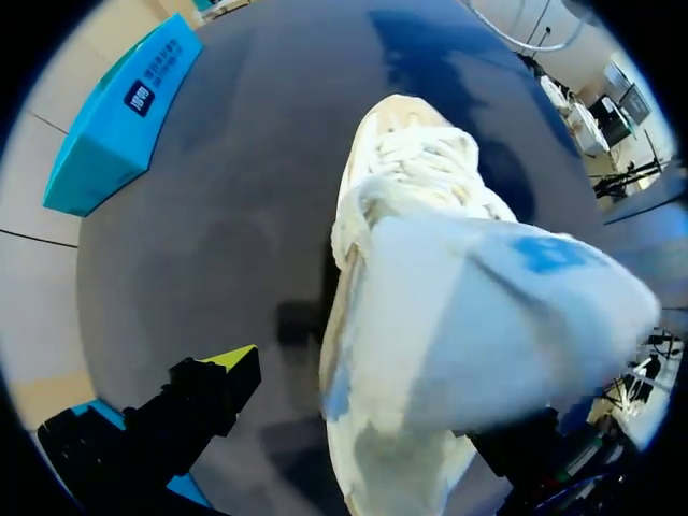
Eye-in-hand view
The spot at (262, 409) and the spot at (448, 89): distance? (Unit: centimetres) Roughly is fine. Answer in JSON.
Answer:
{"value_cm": 40}
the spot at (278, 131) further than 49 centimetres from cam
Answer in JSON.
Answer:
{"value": false}
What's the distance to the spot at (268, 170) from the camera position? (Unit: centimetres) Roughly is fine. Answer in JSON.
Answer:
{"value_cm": 19}
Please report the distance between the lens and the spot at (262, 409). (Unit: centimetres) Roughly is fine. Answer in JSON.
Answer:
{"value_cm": 17}
